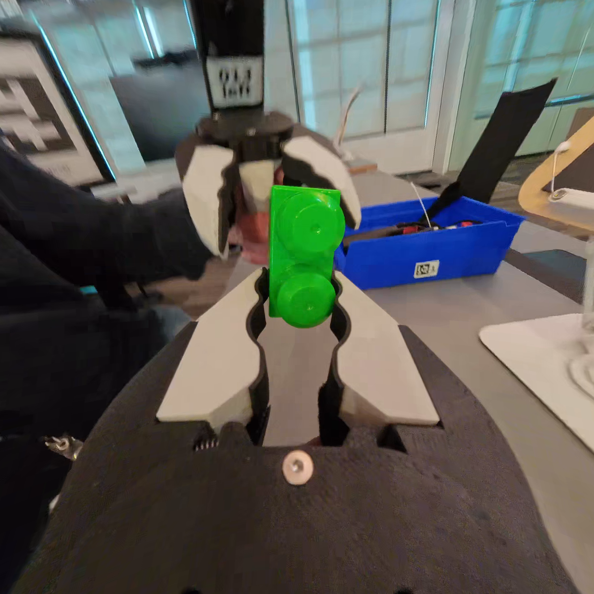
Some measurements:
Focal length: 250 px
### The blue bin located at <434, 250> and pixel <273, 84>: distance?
About 205.7 inches

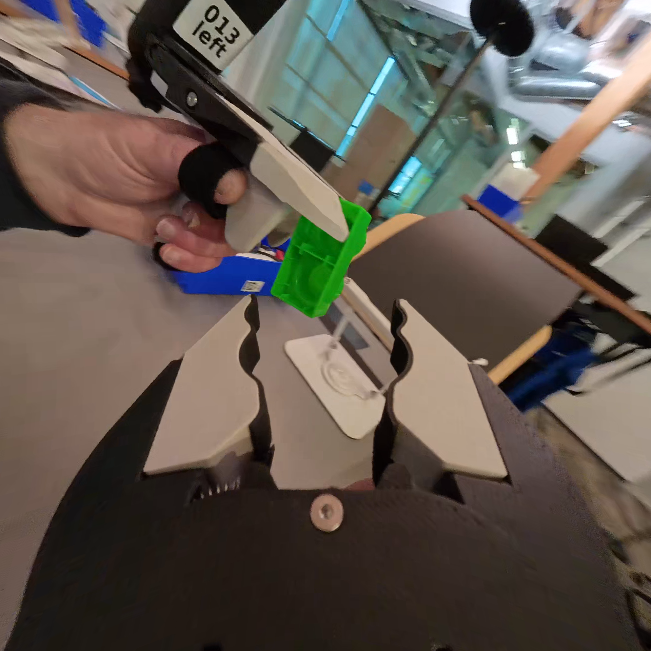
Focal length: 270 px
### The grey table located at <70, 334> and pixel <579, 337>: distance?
About 86.7 inches

